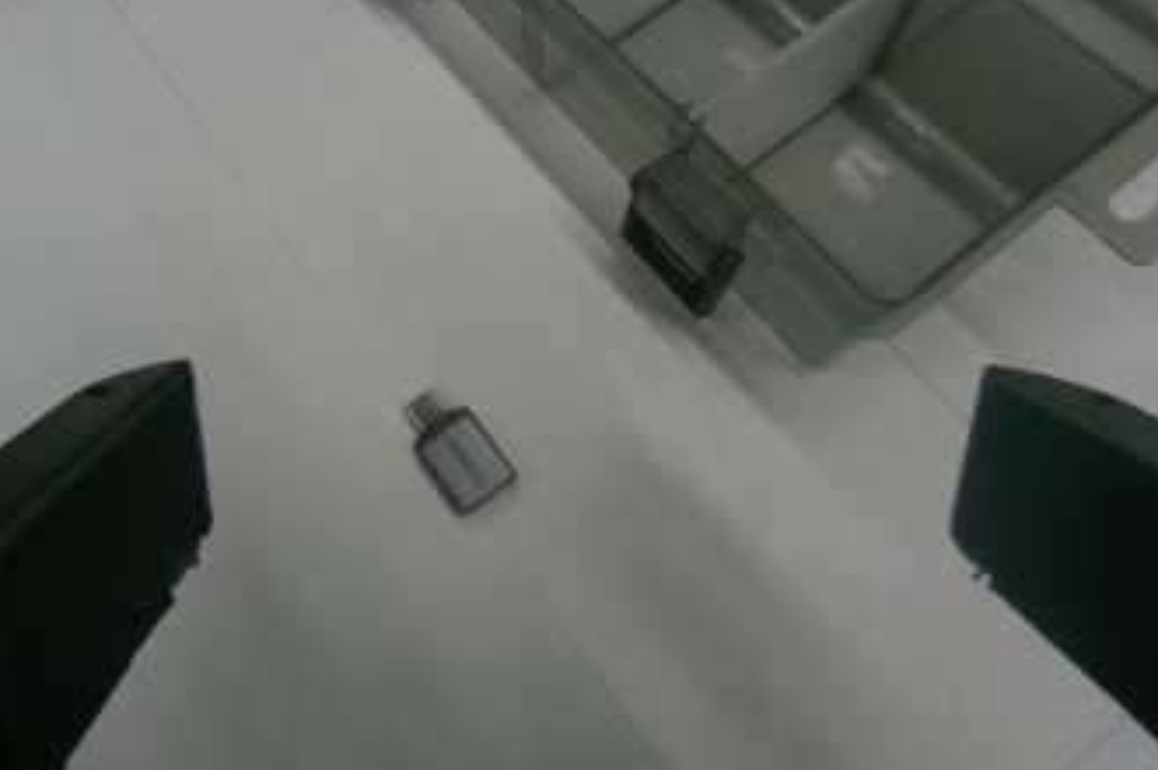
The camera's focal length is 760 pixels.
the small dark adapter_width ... 1.4 cm.
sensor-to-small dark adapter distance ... 15.7 cm.
